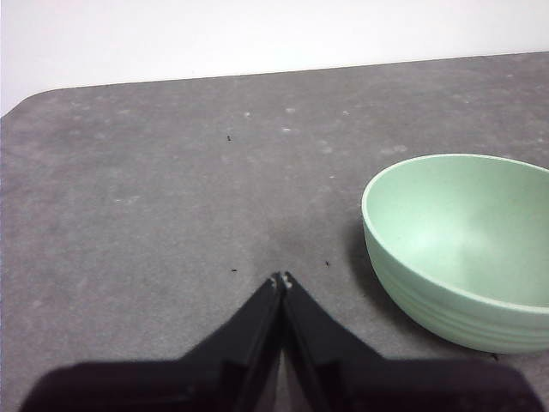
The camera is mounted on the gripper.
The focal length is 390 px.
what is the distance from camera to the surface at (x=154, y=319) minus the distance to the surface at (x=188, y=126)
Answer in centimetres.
Approximately -28.4 centimetres
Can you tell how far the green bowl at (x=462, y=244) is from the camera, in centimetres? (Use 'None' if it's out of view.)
Approximately 30.0 centimetres
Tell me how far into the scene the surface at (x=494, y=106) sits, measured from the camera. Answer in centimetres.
Approximately 56.4 centimetres
